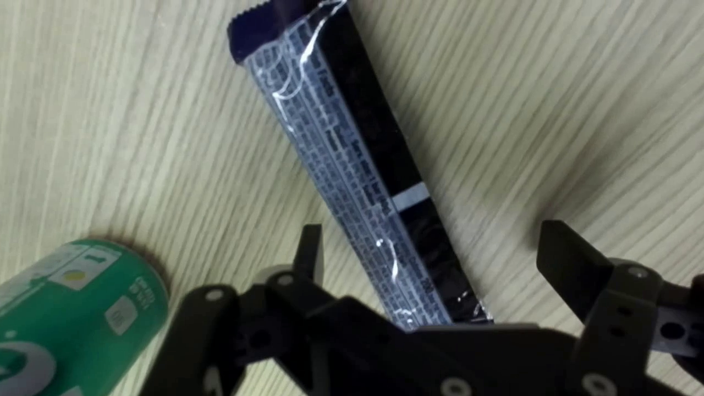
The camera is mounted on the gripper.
Seen from the camera, the surface at (87, 201) lies at a depth of 17.2 centimetres.
Out of the surface at (323, 375) and the surface at (441, 94), the one further from the camera is the surface at (441, 94).
The estimated distance from the surface at (87, 201) to the surface at (680, 81) is 23.4 centimetres.
The distance from the camera to the surface at (318, 147) is 13.6 centimetres.
The estimated depth of the surface at (647, 208) from the camera is 15.7 centimetres.
